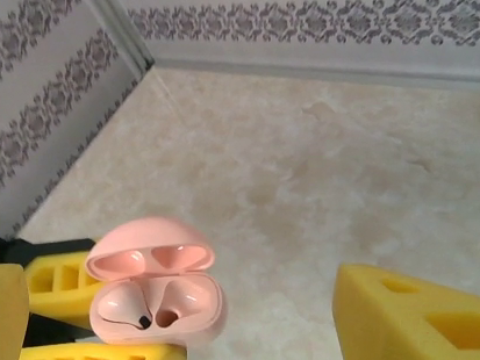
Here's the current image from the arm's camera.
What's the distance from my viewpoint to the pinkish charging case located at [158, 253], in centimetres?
16.4 centimetres, roughly.
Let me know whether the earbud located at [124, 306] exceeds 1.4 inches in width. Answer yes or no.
No.
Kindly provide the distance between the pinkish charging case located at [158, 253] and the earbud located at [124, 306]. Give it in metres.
Somewhere around 0.021 metres.
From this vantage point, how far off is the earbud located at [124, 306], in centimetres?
It's about 15.9 centimetres away.
